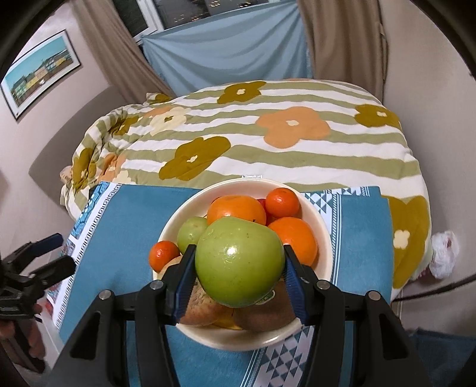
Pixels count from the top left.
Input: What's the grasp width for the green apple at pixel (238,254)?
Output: 4.8 cm
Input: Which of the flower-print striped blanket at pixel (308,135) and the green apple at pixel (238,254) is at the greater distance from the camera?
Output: the flower-print striped blanket
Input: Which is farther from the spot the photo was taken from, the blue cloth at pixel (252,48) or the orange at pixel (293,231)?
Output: the blue cloth
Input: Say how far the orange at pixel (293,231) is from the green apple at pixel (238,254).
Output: 8.7 cm
